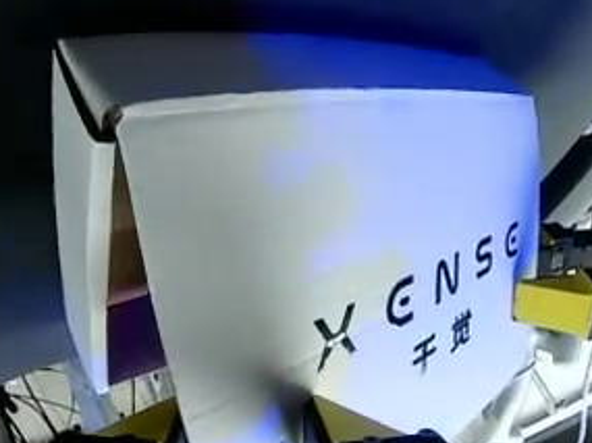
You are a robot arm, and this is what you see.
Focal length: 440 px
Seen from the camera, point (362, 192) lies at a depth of 12.4 cm.
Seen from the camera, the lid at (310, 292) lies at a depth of 11.9 cm.
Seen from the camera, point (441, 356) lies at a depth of 17.6 cm.
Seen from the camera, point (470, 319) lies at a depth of 18.5 cm.
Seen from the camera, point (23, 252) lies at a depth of 13.6 cm.
